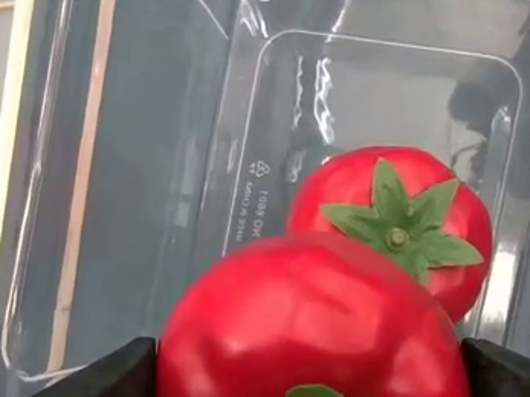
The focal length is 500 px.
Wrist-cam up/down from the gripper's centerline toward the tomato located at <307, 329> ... Up.
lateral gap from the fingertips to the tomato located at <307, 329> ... 3 millimeters left.
